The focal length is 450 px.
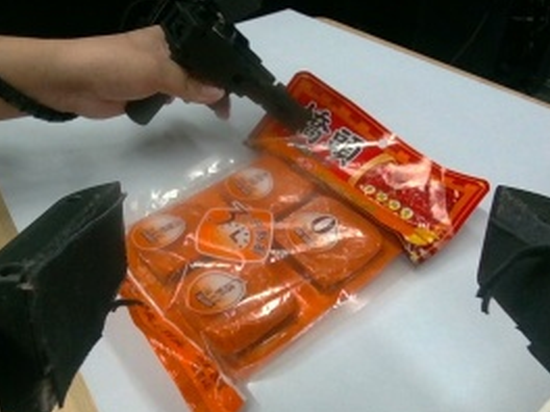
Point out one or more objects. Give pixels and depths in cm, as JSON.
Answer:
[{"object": "packet", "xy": [276, 252], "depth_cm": 30.2}]

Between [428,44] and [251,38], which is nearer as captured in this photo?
[251,38]

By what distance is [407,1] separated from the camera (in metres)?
1.532

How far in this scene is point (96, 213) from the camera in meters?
0.081

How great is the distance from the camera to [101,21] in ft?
3.846

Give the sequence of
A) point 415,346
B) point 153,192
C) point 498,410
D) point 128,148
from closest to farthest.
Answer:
1. point 498,410
2. point 415,346
3. point 153,192
4. point 128,148

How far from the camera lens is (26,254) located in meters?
0.066

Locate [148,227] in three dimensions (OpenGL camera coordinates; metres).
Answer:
(-0.089, -0.015, -0.317)

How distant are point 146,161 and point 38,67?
0.126 m

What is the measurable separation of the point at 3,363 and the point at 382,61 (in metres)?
0.577

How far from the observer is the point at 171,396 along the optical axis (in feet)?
0.815

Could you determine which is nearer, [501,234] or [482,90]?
[501,234]

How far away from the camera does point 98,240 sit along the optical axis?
81mm

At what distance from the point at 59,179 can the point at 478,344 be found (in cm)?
34.8

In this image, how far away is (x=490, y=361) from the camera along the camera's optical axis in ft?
0.869

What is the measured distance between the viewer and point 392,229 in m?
0.321

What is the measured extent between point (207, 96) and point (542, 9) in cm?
181.0

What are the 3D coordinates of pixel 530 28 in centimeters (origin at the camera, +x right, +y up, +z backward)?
(94.6, 66.2, -168.4)
